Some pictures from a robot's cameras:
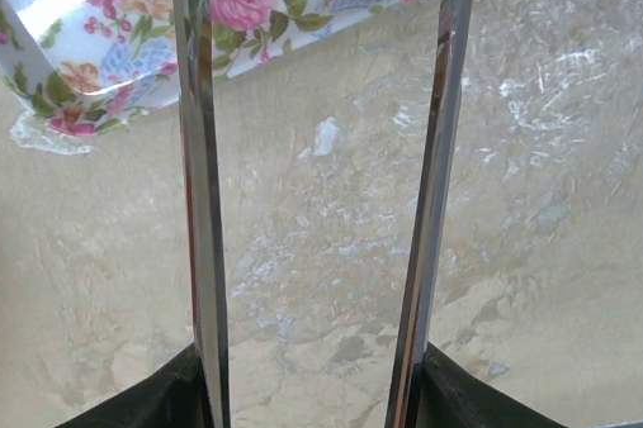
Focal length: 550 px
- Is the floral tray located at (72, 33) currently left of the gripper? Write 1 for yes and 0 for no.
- 1
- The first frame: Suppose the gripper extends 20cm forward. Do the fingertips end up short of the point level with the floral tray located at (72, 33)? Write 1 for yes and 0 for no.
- 0
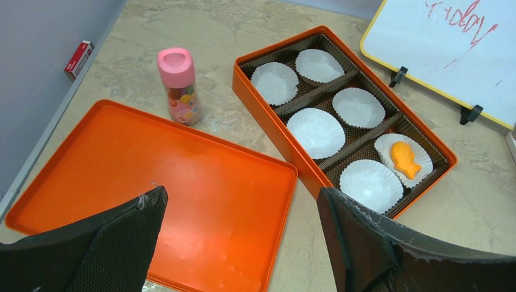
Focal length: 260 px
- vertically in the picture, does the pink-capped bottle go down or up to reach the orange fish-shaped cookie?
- Down
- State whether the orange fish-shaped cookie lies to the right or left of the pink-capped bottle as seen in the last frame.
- Right
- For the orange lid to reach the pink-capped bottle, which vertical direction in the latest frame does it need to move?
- Up
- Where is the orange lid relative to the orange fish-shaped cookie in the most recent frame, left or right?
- Left
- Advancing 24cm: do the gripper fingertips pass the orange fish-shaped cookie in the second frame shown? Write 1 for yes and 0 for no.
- 1
